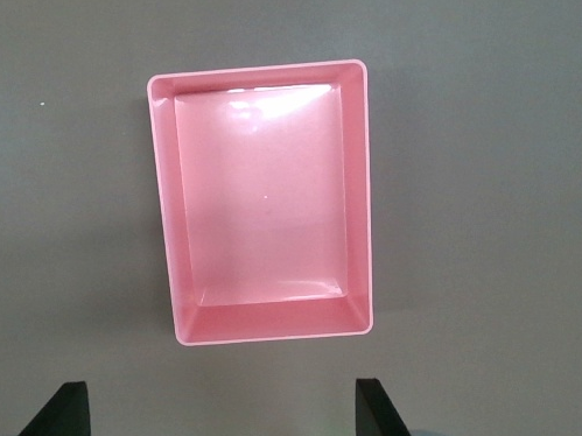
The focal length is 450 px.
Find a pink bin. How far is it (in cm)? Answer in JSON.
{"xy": [261, 148], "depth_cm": 59.8}
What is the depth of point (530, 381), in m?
0.655
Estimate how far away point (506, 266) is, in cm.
62.0
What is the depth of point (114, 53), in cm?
57.6
